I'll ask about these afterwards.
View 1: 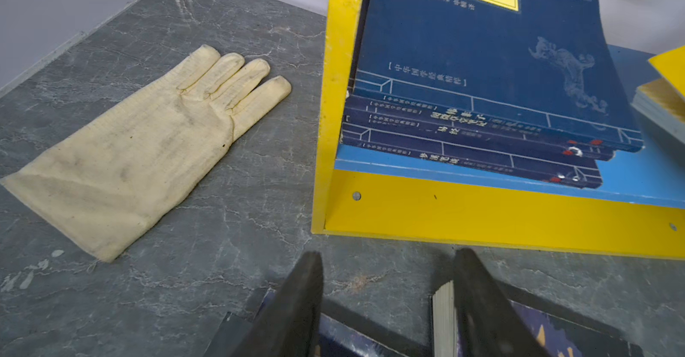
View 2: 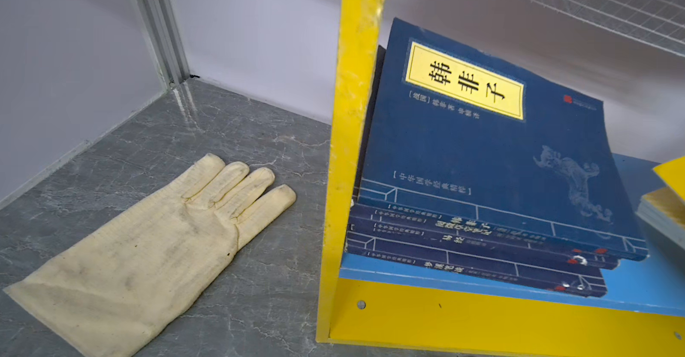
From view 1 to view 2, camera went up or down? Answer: Up.
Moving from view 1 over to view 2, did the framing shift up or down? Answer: Up.
